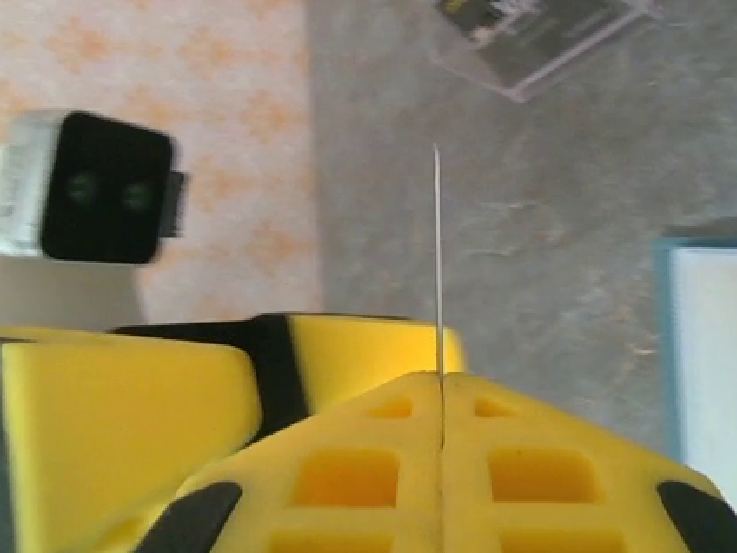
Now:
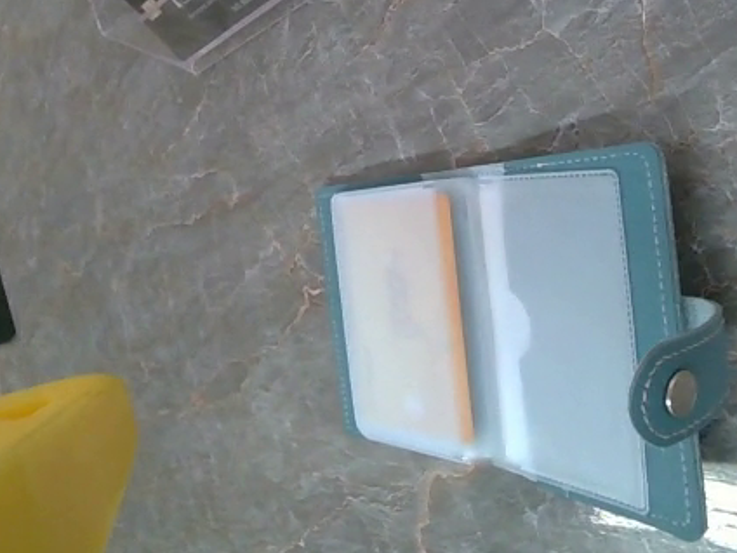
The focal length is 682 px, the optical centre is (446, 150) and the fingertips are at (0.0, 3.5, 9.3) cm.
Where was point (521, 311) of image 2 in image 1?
out of view
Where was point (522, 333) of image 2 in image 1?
out of view
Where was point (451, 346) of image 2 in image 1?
out of view
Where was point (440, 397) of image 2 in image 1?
out of view
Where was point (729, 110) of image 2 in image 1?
out of view
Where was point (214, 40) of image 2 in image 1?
[543, 68]
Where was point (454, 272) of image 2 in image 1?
out of view
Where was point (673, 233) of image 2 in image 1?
out of view
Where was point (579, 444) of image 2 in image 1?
out of view
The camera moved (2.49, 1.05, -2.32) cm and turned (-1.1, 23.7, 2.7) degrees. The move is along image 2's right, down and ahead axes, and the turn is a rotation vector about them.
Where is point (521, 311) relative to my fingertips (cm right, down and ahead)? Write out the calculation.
Match in image 1: out of view, so can't triangulate
Depth by eye ~ 21.8 cm
Right of the camera = (x - centre x) * depth / focal length = (521 - 446) * 21.8 / 682 = 2.4 cm
Down from the camera = (y - centre y) * depth / focal length = (311 - 150) * 21.8 / 682 = 5.1 cm
Offset = (right, down, depth) - fingertips = (2.4, 5.1, 21.8) - (0.0, 3.5, 9.3) = (2.4, 1.6, 12.5) cm
Would the fingertips close on that exact spot? no
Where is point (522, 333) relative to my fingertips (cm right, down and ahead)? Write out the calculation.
Match in image 1: out of view, so can't triangulate
Depth by eye ~ 21.8 cm
Right of the camera = (x - centre x) * depth / focal length = (522 - 446) * 21.8 / 682 = 2.4 cm
Down from the camera = (y - centre y) * depth / focal length = (333 - 150) * 21.8 / 682 = 5.8 cm
Offset = (right, down, depth) - fingertips = (2.4, 5.8, 21.8) - (0.0, 3.5, 9.3) = (2.4, 2.3, 12.5) cm
Would the fingertips close on that exact spot? no
